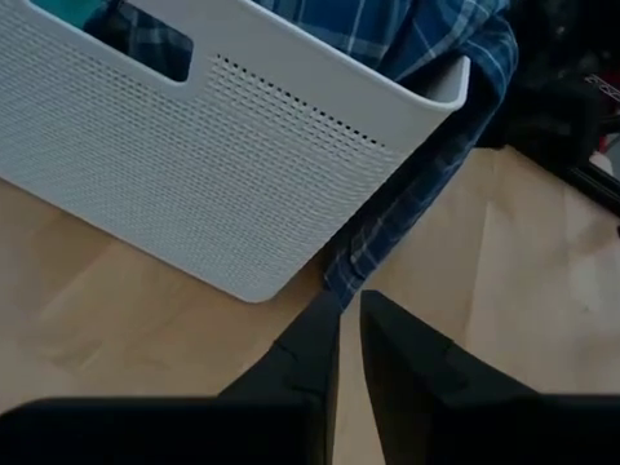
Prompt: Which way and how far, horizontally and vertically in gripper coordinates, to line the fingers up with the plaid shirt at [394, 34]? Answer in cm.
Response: 3.1 centimetres to the right and 8.0 centimetres up

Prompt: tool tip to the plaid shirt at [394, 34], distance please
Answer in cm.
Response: 16.4 centimetres

